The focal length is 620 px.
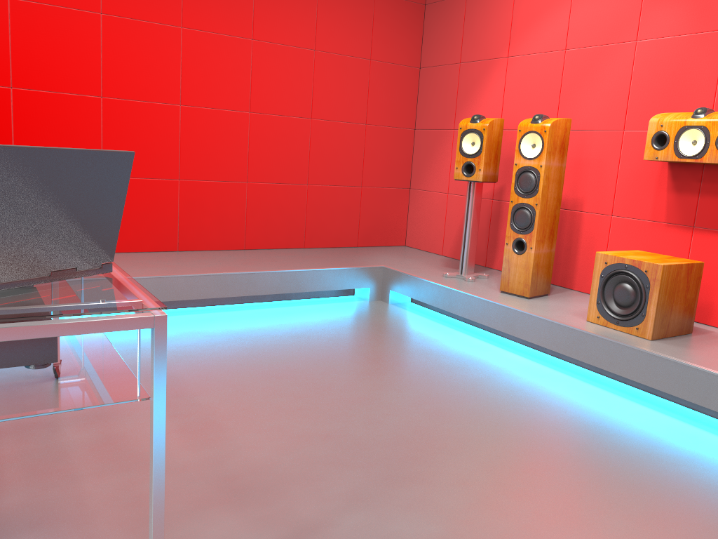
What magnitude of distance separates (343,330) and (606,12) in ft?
8.01

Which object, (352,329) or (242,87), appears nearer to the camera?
(352,329)

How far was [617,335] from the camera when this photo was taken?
2.95 m

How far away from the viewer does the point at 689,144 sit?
3104 millimetres

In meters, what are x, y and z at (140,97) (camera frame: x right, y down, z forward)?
(-1.42, -1.12, 4.06)

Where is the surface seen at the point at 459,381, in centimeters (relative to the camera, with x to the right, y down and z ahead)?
(47, 52, 290)

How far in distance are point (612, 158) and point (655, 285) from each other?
1131 mm

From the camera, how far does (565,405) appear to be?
2697mm

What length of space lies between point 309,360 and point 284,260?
1391mm

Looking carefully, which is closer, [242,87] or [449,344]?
[449,344]

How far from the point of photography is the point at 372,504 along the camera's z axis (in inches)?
71.6

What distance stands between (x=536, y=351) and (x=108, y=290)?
2676 millimetres

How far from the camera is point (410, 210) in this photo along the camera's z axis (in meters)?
5.38

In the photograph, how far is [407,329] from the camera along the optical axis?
12.2 ft

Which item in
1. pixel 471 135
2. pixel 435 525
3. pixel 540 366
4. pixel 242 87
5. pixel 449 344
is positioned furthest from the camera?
pixel 242 87

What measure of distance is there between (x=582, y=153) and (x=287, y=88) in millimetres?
2139

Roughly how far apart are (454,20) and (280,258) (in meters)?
2.30

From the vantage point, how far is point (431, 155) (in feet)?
16.8

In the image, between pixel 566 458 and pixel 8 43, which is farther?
pixel 8 43

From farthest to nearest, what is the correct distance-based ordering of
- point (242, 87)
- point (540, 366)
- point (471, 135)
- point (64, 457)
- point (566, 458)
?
point (242, 87)
point (471, 135)
point (540, 366)
point (566, 458)
point (64, 457)

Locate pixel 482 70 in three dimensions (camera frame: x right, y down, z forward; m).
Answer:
(0.91, -1.46, 4.58)

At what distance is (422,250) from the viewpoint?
524 centimetres

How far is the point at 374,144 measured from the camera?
5.09 metres
